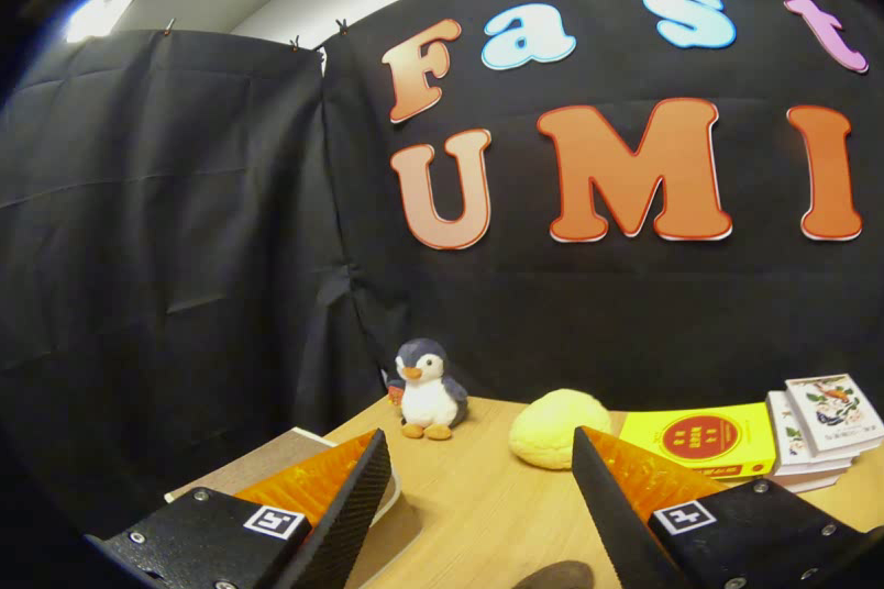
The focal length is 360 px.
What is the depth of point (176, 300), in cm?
67.1
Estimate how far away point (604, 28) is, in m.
0.59
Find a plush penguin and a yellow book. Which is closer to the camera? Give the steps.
Plush penguin: pixel (435, 397), depth ≈ 69.6 cm
Yellow book: pixel (715, 439), depth ≈ 43.3 cm
Comparison: 43.3 < 69.6
Closer: yellow book
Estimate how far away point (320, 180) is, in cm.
105.4
